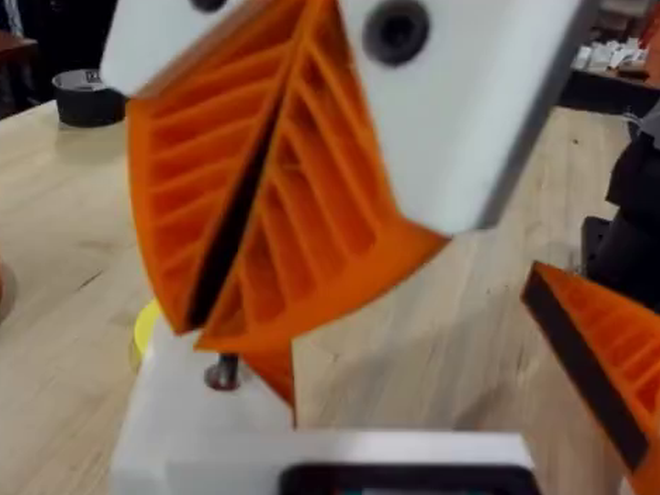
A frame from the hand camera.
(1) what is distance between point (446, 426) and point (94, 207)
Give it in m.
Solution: 0.383
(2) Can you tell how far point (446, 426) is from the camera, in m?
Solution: 0.343
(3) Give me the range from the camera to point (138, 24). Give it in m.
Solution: 0.126
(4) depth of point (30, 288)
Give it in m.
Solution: 0.393
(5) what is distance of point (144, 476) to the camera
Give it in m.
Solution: 0.102
